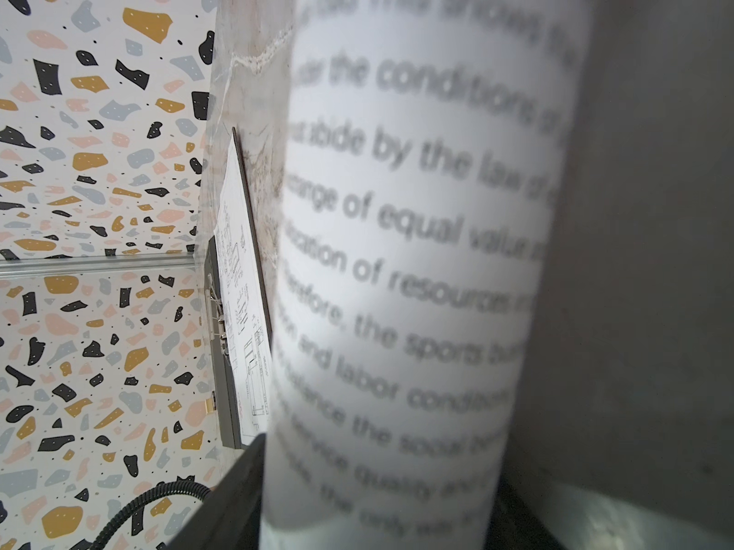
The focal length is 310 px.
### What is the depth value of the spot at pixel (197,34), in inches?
The depth is 16.7 inches.

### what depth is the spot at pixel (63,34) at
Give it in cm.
38.4 centimetres from the camera.

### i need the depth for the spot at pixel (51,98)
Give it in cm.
That's 44.6 centimetres.

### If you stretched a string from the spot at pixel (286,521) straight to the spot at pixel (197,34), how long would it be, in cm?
They're about 55.8 centimetres apart.

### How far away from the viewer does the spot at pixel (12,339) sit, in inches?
It's about 27.6 inches away.

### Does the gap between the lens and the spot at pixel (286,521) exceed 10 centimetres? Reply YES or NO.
NO

